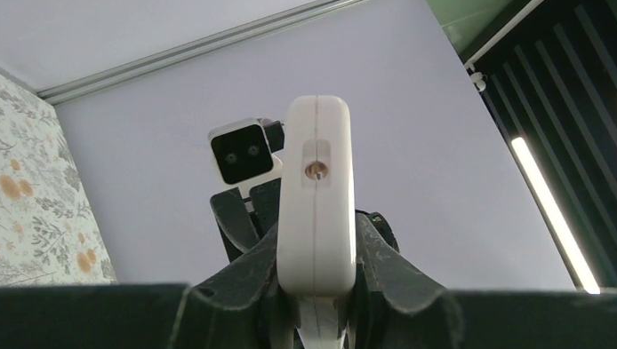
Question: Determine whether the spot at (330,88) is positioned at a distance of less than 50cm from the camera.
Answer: No.

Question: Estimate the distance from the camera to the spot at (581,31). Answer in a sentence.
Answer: Relative to the camera, the spot at (581,31) sits at a depth of 195.4cm.

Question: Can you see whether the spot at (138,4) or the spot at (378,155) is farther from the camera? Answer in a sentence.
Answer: Between the spot at (138,4) and the spot at (378,155), the one lying at greater depth is the spot at (378,155).

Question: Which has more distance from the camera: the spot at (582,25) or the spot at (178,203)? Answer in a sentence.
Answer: From the camera's viewpoint, the farther of the spot at (178,203) and the spot at (582,25) is the spot at (582,25).

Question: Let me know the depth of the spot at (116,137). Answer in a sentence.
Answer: Relative to the camera, the spot at (116,137) sits at a depth of 87.8cm.

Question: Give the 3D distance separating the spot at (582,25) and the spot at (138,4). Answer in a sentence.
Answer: A straight line from the spot at (582,25) to the spot at (138,4) would be 213.5cm long.

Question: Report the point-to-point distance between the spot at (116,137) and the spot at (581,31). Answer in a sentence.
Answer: The Euclidean distance from the spot at (116,137) to the spot at (581,31) measures 229.3cm.

